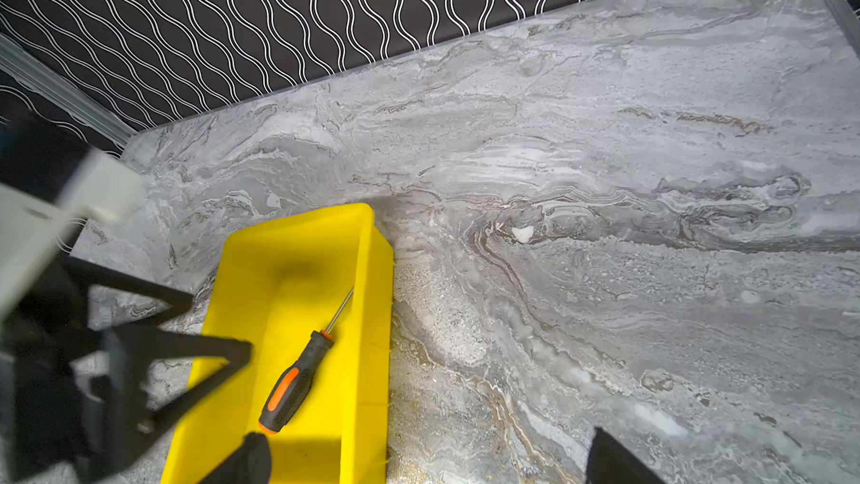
sideways move needed to align with the screwdriver (inches)? -> That's 5.2 inches left.
Would the hand remain short of the screwdriver following a 10 inches forward move along its axis? -> Nope.
